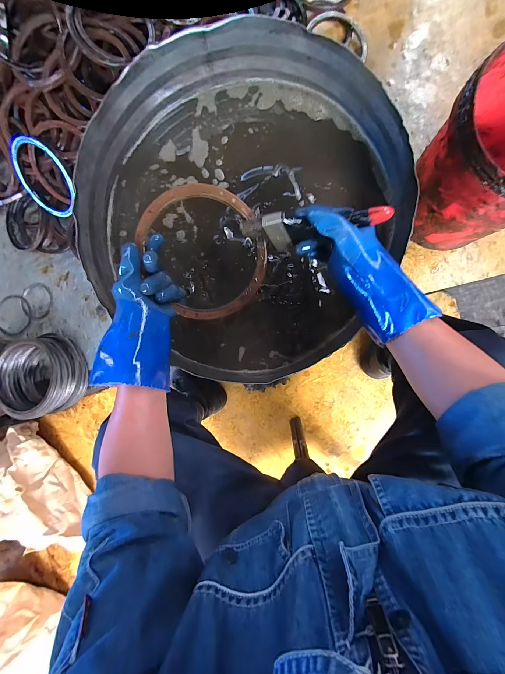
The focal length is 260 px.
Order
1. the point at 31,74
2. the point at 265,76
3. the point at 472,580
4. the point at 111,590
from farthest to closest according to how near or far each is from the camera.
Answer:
1. the point at 31,74
2. the point at 265,76
3. the point at 111,590
4. the point at 472,580

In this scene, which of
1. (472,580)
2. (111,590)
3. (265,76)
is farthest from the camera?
(265,76)

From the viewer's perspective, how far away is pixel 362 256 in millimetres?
334

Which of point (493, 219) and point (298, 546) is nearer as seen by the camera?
point (298, 546)

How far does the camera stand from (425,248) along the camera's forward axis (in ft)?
2.410

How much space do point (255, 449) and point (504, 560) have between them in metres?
0.707

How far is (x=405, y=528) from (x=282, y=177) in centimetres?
54.3

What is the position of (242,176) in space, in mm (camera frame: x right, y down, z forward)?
(-19, -310, 504)

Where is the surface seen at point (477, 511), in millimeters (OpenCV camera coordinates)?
(171, 132, 198)

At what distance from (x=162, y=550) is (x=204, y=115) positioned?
0.695 meters

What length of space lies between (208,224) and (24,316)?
79.4cm

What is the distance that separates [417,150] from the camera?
0.741 metres

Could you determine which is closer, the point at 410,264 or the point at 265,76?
the point at 265,76

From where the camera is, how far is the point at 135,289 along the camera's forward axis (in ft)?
1.162

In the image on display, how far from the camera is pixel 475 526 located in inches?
7.49

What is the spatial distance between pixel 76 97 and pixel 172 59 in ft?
1.485

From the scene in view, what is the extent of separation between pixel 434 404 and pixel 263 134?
0.549m

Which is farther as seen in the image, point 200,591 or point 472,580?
point 200,591

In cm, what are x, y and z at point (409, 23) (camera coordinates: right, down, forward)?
(46.2, -92.0, 76.7)

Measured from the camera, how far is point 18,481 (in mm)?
738

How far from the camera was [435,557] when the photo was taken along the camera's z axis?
0.181 m

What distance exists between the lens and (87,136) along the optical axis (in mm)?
448

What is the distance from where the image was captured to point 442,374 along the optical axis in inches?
11.51
